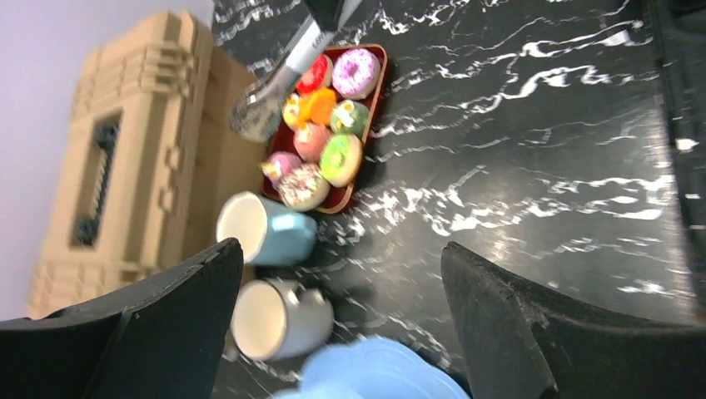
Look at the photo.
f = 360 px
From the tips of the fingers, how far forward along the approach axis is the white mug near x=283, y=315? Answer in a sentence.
That'd be 72 mm.
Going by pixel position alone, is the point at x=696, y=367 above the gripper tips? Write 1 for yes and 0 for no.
0.
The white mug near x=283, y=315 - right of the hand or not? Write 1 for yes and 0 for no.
0
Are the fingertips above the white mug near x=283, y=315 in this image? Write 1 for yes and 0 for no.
1.
